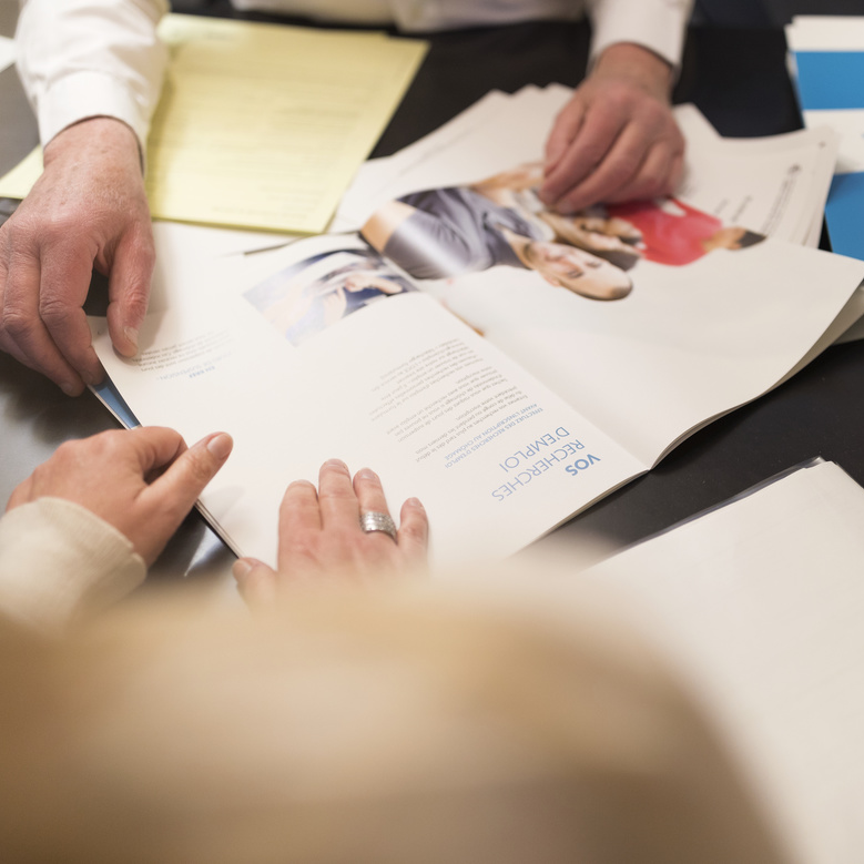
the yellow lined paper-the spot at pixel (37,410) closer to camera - The spot at pixel (37,410)
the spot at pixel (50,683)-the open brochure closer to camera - The spot at pixel (50,683)
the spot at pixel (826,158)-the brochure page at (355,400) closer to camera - The brochure page at (355,400)
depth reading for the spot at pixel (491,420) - 21.8 inches
